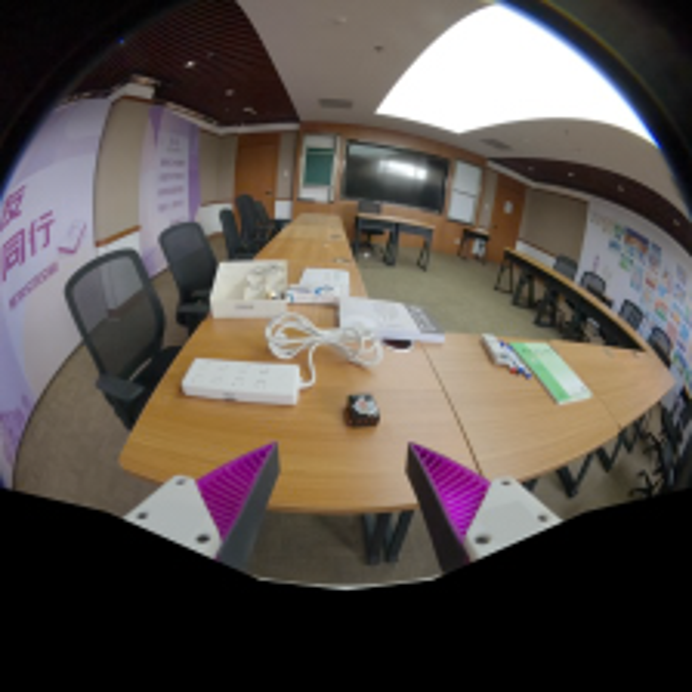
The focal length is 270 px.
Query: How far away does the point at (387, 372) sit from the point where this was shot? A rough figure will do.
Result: Approx. 57 centimeters
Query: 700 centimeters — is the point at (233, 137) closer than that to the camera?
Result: Yep
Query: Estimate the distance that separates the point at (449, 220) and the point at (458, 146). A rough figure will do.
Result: Approx. 188 centimeters
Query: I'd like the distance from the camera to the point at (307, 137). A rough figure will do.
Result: Approx. 428 centimeters
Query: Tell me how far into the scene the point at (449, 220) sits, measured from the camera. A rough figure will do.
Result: Approx. 542 centimeters
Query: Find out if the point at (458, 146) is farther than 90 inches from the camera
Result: Yep
